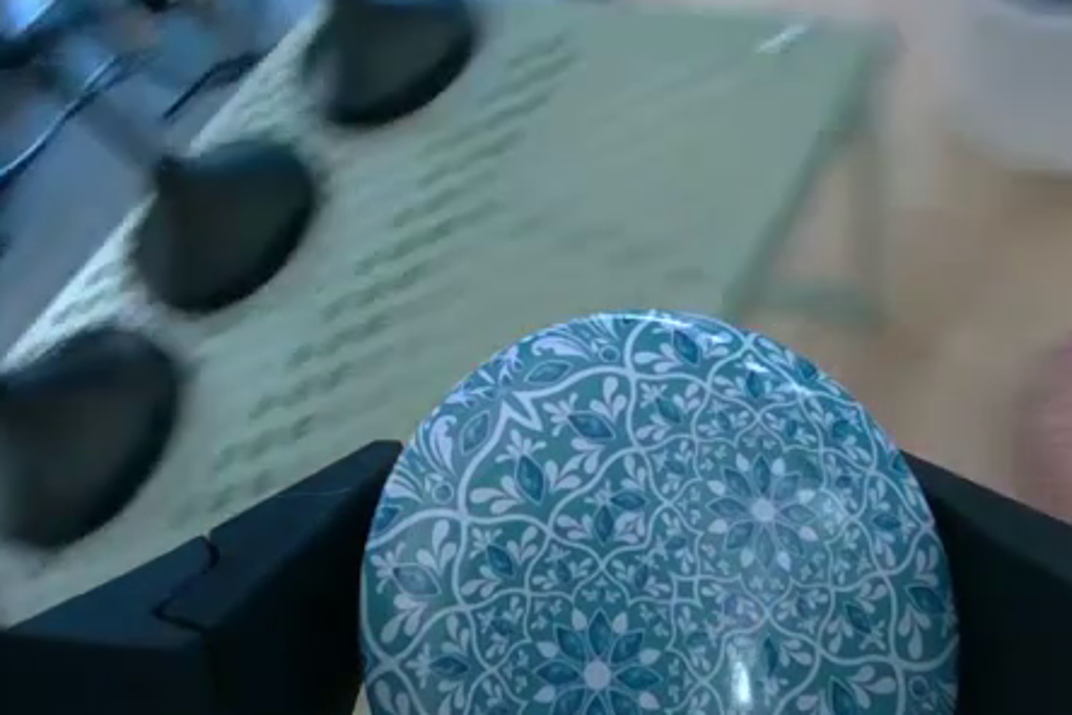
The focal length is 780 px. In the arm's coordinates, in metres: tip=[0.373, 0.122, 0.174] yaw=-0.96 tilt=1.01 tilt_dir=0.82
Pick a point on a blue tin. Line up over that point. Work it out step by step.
Blue tin: at (660, 532)
Spot straight below the gripper: (627, 477)
Offset right in the image ≈ 0.009 m
Offset up in the image ≈ -0.019 m
Image right, in the arm's axes = (cos(yaw), sin(yaw)) = (cos(-0.96), sin(-0.96)) = (0.574, -0.819)
Image up, in the arm's axes = (-sin(yaw), cos(yaw)) = (0.819, 0.574)
Move = offset right · image right + offset up · image up = 0.009 · (0.574, -0.819) + (-0.019) · (0.819, 0.574) = (-0.010, -0.018) m
Target = tip + move = (0.373, 0.122) + (-0.010, -0.018) = (0.363, 0.104) m
Length of the move = √((-0.010)² + (-0.018)²) = 0.021 m
Lined up to begin with (within 0.02 m)? 0.021 ≥ 0.02, so no
